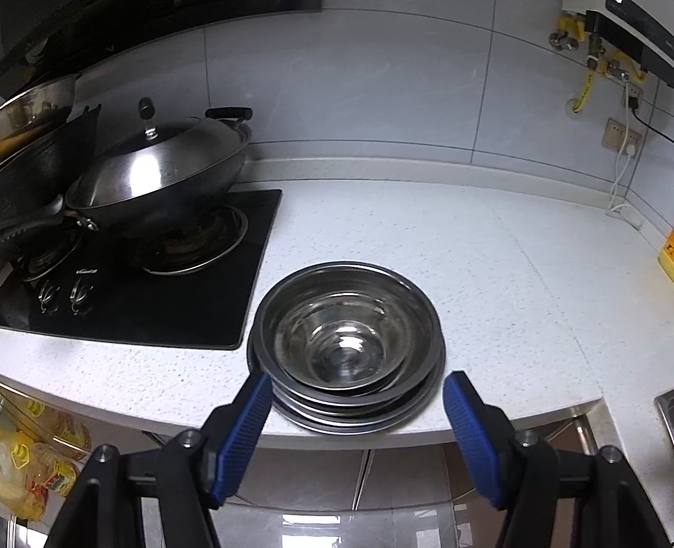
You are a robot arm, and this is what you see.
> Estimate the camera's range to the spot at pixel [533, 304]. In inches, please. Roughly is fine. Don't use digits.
fifteen inches
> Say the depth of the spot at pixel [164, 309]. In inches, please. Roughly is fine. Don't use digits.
fourteen inches
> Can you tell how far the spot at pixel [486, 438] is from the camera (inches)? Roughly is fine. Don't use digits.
three inches
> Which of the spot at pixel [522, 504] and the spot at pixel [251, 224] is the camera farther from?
the spot at pixel [251, 224]
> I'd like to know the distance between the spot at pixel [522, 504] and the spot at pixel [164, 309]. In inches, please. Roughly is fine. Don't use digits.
sixteen inches
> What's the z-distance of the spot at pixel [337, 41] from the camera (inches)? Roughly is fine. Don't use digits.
nineteen inches
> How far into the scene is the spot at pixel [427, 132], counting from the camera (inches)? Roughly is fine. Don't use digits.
twenty-four inches
